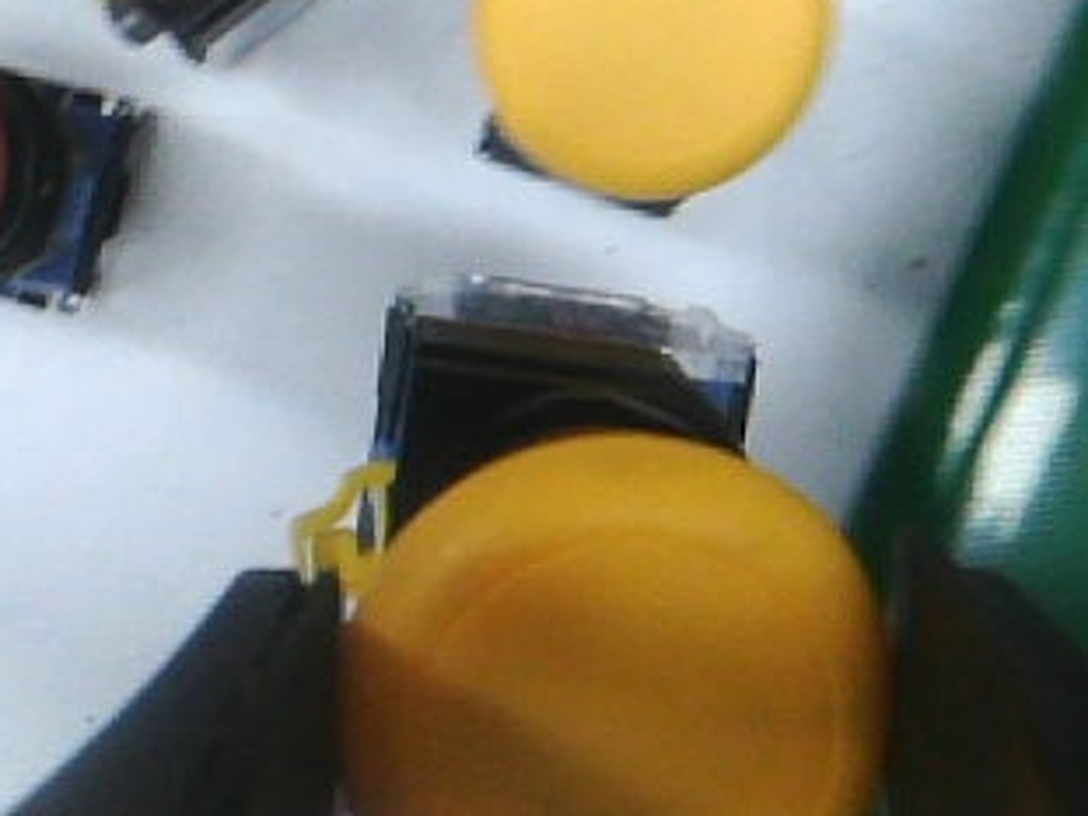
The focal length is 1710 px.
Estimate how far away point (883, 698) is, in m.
0.124
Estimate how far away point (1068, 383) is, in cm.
18.6
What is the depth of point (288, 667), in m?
0.105
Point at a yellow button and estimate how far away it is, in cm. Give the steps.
Location: (617, 656)
Endpoints: (344, 705), (883, 705)
Span in the image = 883 - 344 = 539 px
True span: about 3.8 cm
Distance from the camera = focal length * true span / span in the image = 1710 * 3.8 / 539 = 12.1 cm
